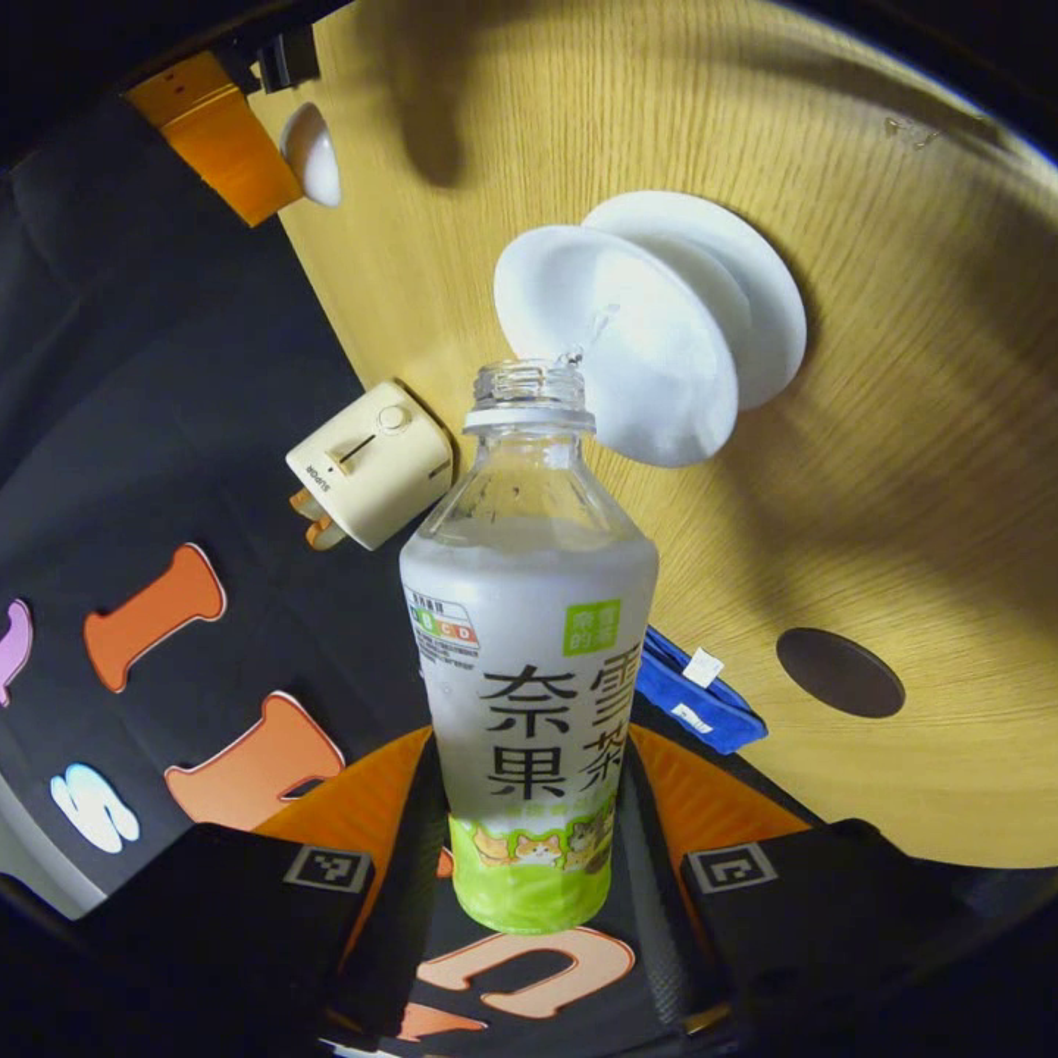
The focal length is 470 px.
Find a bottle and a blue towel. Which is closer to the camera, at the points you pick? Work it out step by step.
Bottle: at (529, 556), depth: about 8.7 cm
Blue towel: at (711, 710), depth: about 47.4 cm
Compare the depths: 8.7 < 47.4
Closer: bottle
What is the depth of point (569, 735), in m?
0.10
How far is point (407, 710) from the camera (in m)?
0.58
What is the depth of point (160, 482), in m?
0.61
